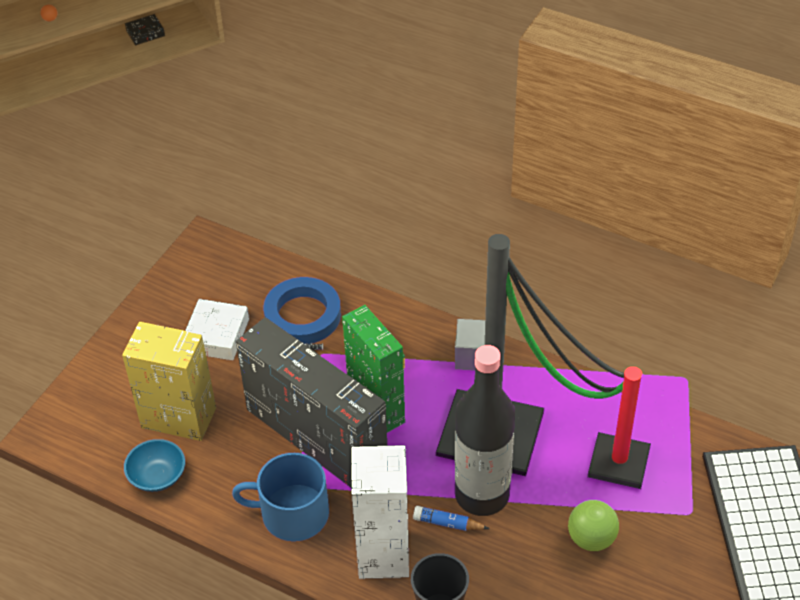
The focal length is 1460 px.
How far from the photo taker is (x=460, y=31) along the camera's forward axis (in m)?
4.020

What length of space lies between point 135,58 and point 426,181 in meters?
0.917

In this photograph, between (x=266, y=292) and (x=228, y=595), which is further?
(x=228, y=595)

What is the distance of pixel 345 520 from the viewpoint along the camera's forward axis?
198.0cm

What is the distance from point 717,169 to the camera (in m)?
3.202

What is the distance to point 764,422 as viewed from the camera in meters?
3.130

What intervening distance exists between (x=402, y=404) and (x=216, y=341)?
30.6cm

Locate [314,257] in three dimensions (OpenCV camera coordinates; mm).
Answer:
(-203, -101, 3474)

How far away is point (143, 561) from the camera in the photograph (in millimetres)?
2936

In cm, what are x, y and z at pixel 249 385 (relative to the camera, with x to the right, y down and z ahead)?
(-21.1, 12.0, 204.6)

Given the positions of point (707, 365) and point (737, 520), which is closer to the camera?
point (737, 520)

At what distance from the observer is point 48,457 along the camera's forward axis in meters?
2.059

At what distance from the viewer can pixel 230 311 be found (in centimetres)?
219.1

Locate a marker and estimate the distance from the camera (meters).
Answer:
(446, 519), 1.958 meters

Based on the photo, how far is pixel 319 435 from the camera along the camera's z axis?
6.499 ft

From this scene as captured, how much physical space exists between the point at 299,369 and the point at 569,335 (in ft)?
1.200

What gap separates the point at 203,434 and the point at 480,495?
0.414 m

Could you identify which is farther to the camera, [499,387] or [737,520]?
[737,520]
